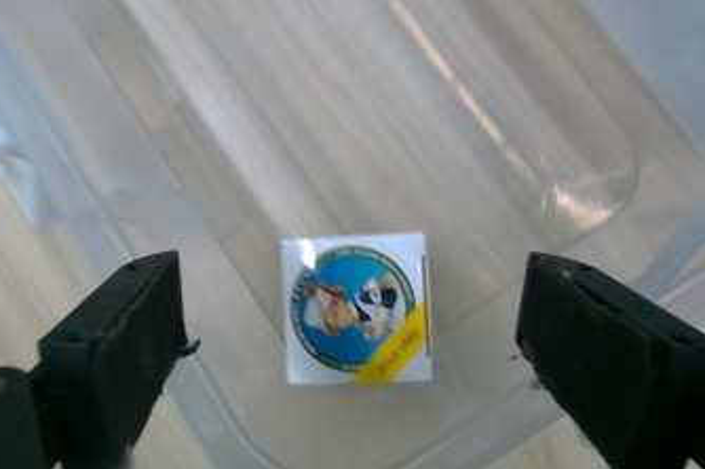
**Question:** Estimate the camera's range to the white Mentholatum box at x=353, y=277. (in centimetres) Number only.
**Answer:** 13.8

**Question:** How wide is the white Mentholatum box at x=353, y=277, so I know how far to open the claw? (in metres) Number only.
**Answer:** 0.043

